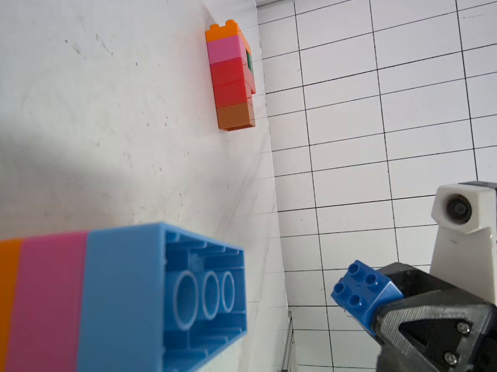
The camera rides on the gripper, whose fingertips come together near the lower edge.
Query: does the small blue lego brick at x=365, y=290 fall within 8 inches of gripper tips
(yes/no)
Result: Yes
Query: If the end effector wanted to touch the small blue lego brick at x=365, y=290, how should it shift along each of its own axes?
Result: 3.3 inches to the right / 2.0 inches down / 3.3 inches forward
